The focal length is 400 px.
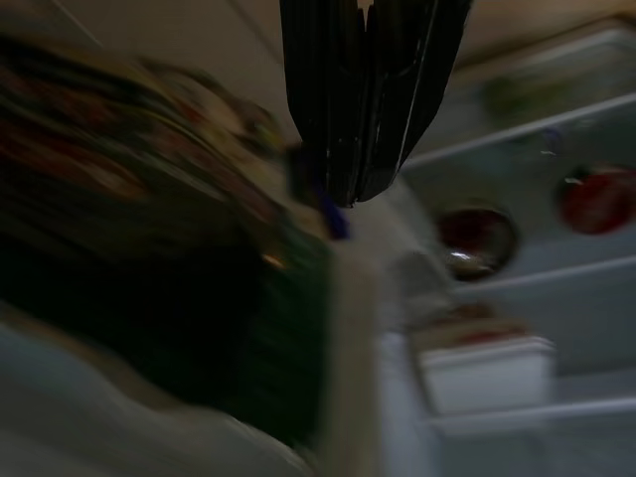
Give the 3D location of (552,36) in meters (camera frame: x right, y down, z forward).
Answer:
(0.493, -0.441, 0.823)

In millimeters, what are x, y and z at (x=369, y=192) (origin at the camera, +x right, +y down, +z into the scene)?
(12, -13, 94)

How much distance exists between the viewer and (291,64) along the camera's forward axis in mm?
69

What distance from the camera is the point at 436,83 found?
2.77 inches

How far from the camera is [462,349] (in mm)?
490

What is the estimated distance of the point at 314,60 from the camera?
68 millimetres

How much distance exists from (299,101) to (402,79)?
0.76 inches

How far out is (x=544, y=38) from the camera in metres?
0.825

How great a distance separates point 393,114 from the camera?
0.074 metres

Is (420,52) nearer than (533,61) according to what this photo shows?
Yes

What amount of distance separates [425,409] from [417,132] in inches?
20.45

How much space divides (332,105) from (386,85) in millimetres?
10

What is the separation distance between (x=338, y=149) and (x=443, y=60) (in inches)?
1.01

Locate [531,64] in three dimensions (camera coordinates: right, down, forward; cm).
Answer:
(44.1, -37.6, 80.8)

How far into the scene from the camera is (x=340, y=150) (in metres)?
0.082

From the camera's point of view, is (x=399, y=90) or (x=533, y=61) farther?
(x=533, y=61)

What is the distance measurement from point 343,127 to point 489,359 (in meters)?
0.489

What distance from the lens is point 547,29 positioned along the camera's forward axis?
0.817m

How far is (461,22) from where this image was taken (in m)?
0.064
